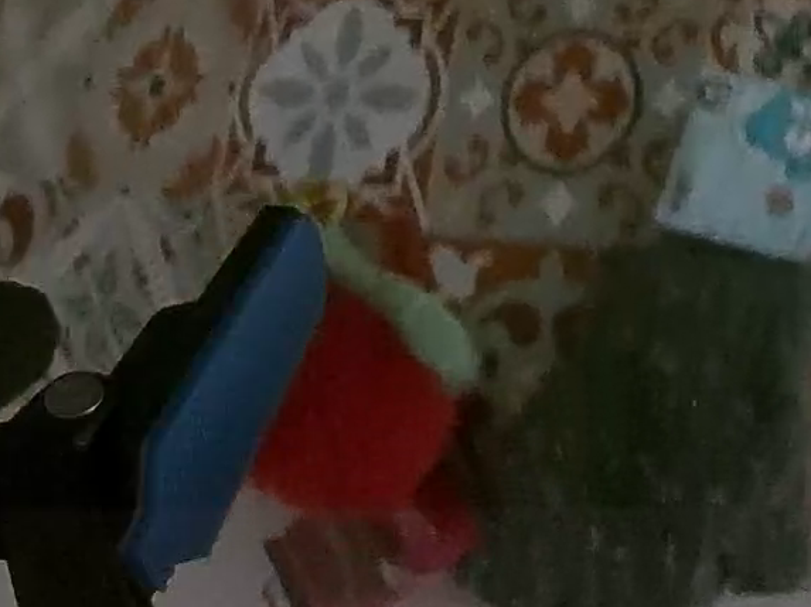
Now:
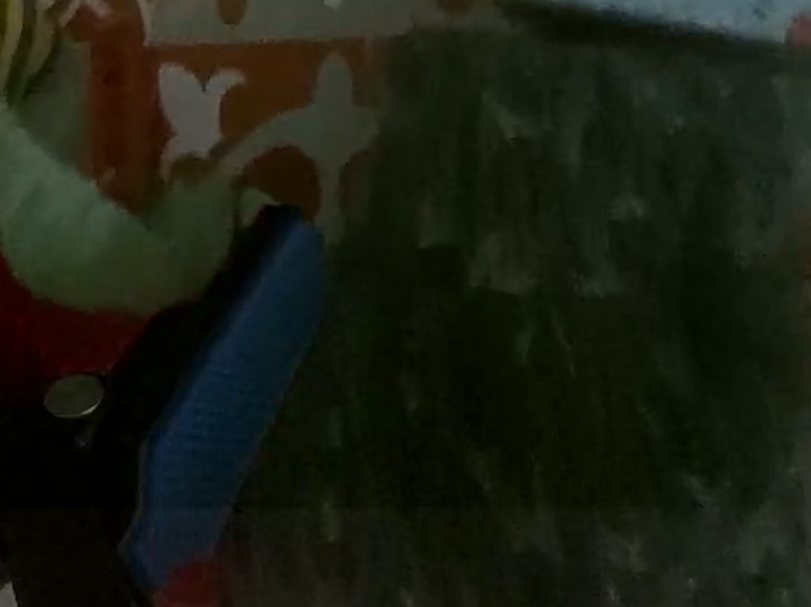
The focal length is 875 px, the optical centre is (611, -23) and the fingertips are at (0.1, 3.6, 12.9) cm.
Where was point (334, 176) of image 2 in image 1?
[549, 319]
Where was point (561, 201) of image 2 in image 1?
[696, 328]
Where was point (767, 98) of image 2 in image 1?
[797, 287]
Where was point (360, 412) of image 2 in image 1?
[571, 437]
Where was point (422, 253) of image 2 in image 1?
[619, 354]
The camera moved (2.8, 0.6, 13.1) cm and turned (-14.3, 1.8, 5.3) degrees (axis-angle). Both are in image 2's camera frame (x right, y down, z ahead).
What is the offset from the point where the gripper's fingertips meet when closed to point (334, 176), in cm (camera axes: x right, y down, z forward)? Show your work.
Same point in image 1: (549, 319)
Lens distortion: significant, but it mostly cancels in the depth
With the camera's turn undone = (549, 319) rotated by (14.3, -1.8, -5.3) degrees = (546, 91)
Shift in x = 546 - 334 = 212 px
Pixels from centre = 546 - 611 = -65 px
Depth = (focal length * move right - pixels from centre * move ahead) / shift = (875 * 2.8 - (-65) * 13.1) / 212 = (2450 - (-851.5)) / 212 = 3301.5 / 212 = 15.6 cm
Right of the camera: about -5.2 cm
Down from the camera: about 3.7 cm
From the fingertips = (right, down, depth) - fingertips = (-5.2, 3.7, 15.6) - (0.1, 3.6, 12.9) = (-5.3, 0.1, 2.7) cm
Is that point where the fingertips would close? no
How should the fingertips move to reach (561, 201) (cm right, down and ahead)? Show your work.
Same point in image 1: (696, 328)
Lens distortion: too large to triangulate
Depth: about 11.1 cm
Right of the camera = (x - centre x) * depth / focal length = (561 - 611) * 11.1 / 875 = -0.6 cm
Down from the camera = (y - centre y) * depth / focal length = (201 - (-23)) * 11.1 / 875 = 2.8 cm
From the fingertips = (right, down, depth) - fingertips = (-0.6, 2.8, 11.1) - (0.1, 3.6, 12.9) = (-0.7, -0.8, -1.8) cm
Is that point where the fingertips would close? maybe
